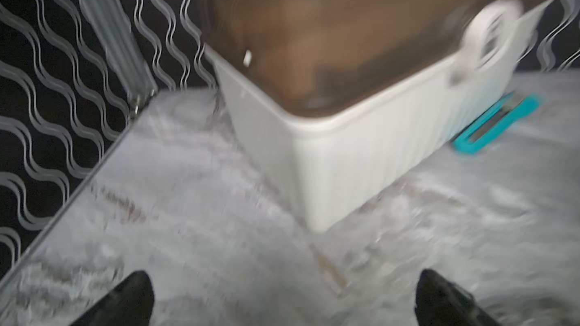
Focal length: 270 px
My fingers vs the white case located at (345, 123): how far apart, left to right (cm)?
3.7 centimeters right, approximately.
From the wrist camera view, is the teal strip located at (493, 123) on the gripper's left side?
no
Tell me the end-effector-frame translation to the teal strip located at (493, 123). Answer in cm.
Move 24.6 centimeters right, 4.7 centimeters down and 23.1 centimeters forward.
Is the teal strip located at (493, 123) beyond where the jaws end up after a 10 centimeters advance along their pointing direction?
yes
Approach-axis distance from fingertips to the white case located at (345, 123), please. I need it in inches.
About 3.6 inches along the axis.
